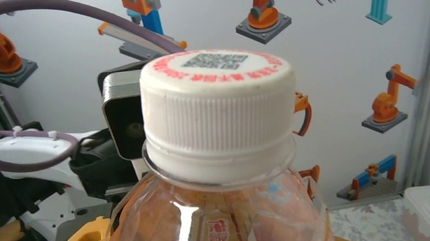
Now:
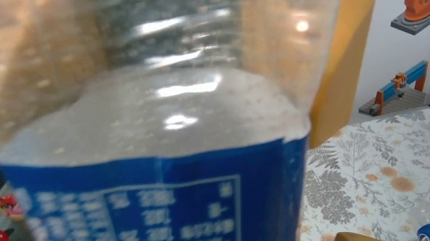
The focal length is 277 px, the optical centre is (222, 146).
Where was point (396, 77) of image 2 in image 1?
[369, 167]
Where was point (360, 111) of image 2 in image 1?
[338, 195]
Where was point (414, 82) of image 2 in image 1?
[386, 171]
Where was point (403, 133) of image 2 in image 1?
[376, 225]
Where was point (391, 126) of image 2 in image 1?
[365, 215]
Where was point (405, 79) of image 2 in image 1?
[378, 169]
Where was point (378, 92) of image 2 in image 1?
[354, 179]
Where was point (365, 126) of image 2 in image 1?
[342, 214]
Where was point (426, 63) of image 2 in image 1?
[395, 157]
